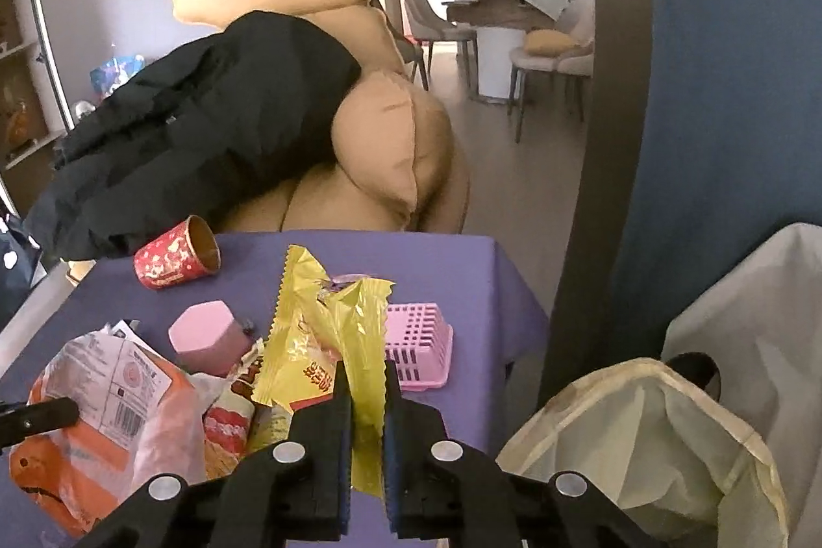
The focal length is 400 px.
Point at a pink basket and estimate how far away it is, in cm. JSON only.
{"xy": [421, 348], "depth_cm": 25.5}
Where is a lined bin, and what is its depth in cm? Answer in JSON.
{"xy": [654, 461], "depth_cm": 20.3}
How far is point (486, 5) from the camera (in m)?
2.029
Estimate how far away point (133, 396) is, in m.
0.202
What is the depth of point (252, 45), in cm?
66.0
